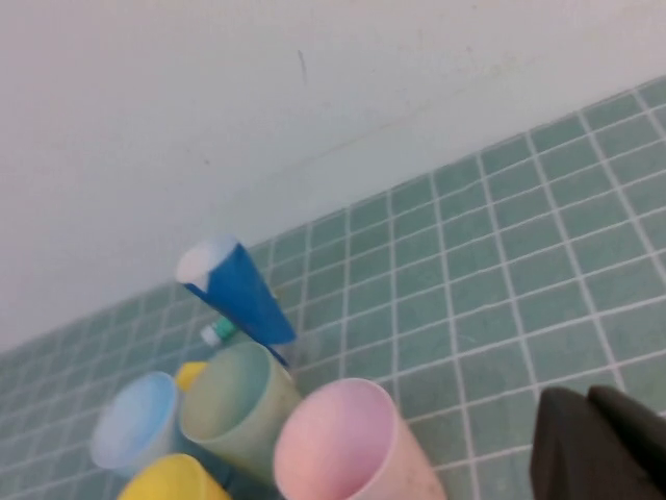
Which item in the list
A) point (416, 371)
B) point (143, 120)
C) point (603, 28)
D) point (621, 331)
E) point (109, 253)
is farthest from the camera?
point (109, 253)

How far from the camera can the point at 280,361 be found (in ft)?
1.789

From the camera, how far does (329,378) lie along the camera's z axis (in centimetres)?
51.6

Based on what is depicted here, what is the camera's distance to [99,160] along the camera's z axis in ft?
2.263

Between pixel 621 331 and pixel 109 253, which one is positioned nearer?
pixel 621 331

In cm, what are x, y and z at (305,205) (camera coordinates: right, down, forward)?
(-2.3, -5.9, 70.5)

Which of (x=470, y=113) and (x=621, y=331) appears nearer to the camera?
(x=621, y=331)

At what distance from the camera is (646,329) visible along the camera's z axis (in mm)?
402

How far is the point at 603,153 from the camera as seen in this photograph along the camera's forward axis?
1.788ft

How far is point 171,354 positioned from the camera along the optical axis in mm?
671

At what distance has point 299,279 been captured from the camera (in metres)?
0.643

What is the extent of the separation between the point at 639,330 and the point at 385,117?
1.061ft

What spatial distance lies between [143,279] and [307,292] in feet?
0.919

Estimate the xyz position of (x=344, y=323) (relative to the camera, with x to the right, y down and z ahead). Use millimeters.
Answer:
(17, 58, 555)

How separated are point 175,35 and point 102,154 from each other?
0.167 m

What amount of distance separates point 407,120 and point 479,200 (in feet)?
0.371

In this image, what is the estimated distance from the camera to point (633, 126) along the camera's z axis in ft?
1.805
